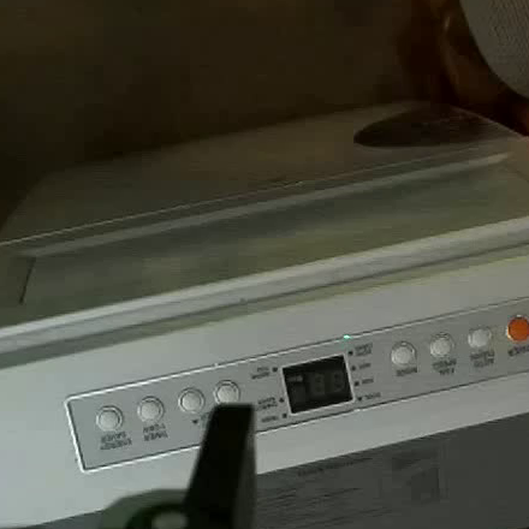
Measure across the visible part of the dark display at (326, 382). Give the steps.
Actual size ≈ 4.0 cm
Endpoints: (287, 391), (348, 377)
Size in the image = sqrt((348 - 287)^2 + (391 - 377)^2) = 63 px
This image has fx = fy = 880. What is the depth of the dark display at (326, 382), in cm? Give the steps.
Distance from the camera = focal length * actual size / size in the image = 880 * 4.0 / 63 = 55.9 cm
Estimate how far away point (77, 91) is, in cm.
126.5
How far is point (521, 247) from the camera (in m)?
0.573
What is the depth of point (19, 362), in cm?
54.3
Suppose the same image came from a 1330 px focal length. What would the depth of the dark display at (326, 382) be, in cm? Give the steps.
Distance from the camera = focal length * actual size / size in the image = 1330 * 4.0 / 63 = 84.4 cm
